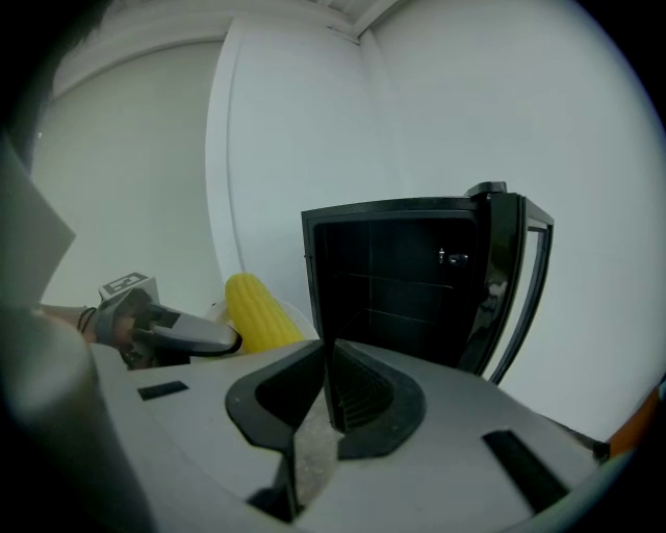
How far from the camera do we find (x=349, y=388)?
0.087m

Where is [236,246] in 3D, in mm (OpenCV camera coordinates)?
(-444, -84, 651)

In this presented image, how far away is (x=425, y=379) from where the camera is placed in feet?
0.176

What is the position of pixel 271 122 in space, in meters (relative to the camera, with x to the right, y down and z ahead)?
(-0.294, -0.666, 0.560)

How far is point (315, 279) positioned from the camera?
1.305 feet

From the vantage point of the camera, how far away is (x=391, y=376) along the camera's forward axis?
0.203ft

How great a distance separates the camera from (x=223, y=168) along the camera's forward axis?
0.552 m

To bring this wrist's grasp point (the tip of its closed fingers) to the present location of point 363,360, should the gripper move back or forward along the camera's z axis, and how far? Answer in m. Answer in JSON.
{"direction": "back", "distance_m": 0.029}

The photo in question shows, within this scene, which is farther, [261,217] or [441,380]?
[261,217]

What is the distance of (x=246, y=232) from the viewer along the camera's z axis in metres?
0.651

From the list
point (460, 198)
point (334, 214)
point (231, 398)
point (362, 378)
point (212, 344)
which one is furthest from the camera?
point (334, 214)

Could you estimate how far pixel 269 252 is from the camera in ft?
2.313

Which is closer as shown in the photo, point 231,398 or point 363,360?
point 231,398

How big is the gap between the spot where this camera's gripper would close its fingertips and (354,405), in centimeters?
5.0

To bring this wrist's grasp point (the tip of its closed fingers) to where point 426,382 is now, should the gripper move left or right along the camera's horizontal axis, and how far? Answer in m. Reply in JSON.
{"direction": "right", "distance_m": 0.046}

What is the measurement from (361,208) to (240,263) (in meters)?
0.629

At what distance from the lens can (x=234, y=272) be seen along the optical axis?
669mm

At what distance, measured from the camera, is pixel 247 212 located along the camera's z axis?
0.633m

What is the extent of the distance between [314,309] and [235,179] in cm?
64.9

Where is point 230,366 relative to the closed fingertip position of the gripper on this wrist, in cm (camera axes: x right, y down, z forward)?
(-4.2, -0.5, -4.8)

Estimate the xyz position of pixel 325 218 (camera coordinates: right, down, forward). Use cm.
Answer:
(-1.9, -10.2, 33.9)

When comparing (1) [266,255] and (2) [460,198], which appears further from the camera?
(1) [266,255]

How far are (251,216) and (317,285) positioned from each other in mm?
490

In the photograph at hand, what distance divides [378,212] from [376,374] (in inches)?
10.13

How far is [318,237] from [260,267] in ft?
1.500

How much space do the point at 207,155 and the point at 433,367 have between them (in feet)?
3.082

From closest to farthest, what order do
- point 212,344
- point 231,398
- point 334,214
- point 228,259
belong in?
1. point 231,398
2. point 212,344
3. point 334,214
4. point 228,259
